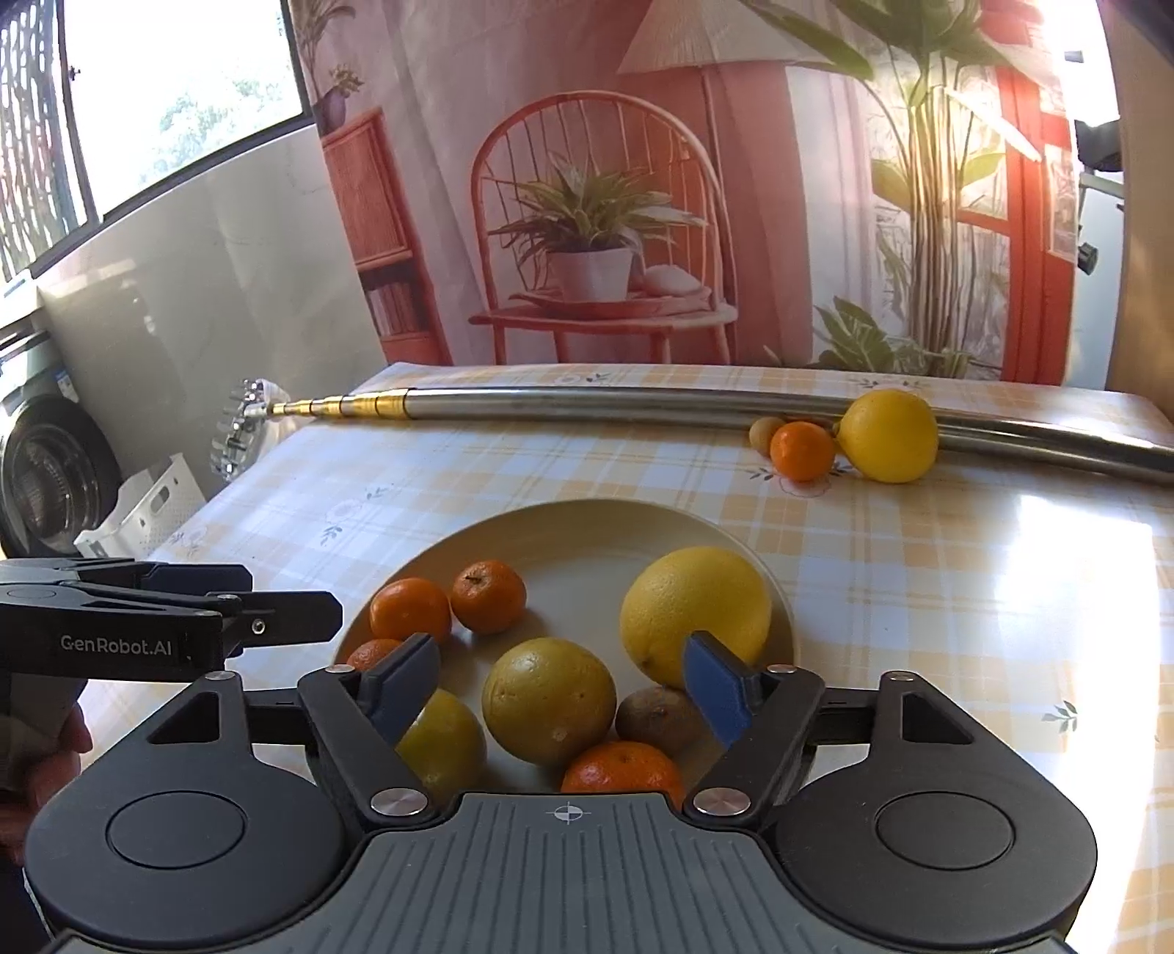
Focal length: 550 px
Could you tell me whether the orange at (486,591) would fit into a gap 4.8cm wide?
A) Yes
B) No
A
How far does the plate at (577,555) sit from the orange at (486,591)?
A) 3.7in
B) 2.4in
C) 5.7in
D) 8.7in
B
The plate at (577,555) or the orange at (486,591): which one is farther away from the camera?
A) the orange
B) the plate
B
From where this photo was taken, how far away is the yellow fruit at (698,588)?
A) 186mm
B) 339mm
A
